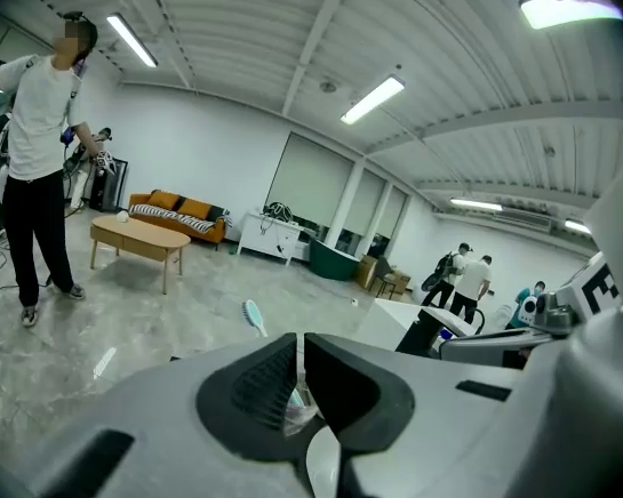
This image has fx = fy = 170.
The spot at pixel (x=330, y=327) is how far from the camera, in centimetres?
181.4 centimetres
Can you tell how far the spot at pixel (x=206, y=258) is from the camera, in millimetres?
2164 millimetres
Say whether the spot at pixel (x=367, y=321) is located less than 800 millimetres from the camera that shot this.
no
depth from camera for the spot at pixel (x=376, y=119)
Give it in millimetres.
2353 millimetres
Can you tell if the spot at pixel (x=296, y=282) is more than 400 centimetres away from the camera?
no
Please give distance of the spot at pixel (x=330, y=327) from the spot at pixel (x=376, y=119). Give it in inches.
123.3 inches
